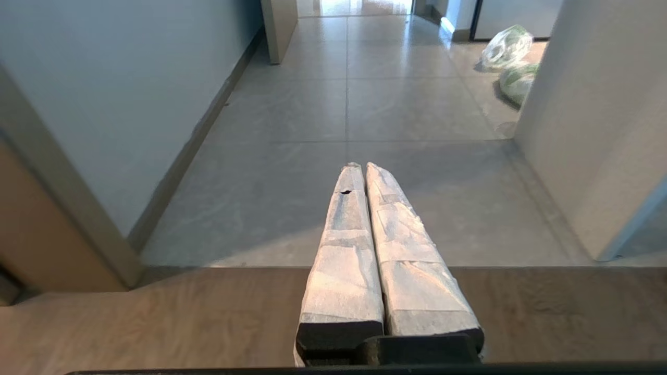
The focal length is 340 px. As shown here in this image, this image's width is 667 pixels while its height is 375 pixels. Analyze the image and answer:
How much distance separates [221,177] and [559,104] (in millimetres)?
1125

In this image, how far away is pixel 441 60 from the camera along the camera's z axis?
1977 millimetres

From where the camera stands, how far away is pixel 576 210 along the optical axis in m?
0.96

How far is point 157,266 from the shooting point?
925 millimetres

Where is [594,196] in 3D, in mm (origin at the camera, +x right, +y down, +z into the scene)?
(687, 9, 889)

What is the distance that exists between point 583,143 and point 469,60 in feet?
3.99

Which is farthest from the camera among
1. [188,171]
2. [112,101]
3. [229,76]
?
[229,76]

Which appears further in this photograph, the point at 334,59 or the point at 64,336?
the point at 334,59

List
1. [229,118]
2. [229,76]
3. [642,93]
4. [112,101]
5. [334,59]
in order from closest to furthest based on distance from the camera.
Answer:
[642,93] < [112,101] < [229,118] < [229,76] < [334,59]

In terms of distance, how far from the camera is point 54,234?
0.72 meters

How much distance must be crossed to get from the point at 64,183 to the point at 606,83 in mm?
1253

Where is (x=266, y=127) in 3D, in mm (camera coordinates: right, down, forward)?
(-288, -279, 1455)

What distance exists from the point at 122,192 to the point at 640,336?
128.3 cm

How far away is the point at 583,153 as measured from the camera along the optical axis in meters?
0.94

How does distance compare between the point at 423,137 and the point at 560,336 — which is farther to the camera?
the point at 423,137

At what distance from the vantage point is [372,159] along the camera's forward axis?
1.25 m

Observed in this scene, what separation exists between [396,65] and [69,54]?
62.08 inches

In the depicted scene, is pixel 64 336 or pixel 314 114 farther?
pixel 314 114

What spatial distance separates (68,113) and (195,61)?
712mm

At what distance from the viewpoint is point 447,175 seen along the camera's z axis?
1184 millimetres

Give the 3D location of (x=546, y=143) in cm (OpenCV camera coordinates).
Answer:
(70.0, -16.4, 111.4)

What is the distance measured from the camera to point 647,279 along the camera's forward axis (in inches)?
33.68

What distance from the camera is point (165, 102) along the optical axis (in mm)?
1121
